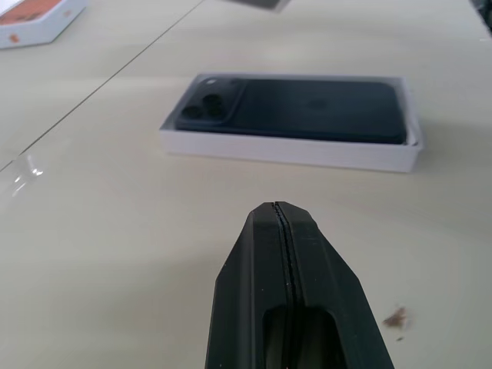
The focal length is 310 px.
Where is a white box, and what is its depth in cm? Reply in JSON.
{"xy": [296, 151], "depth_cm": 19.8}
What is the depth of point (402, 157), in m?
0.18
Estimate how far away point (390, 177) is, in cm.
19.4
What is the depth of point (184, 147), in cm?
22.0
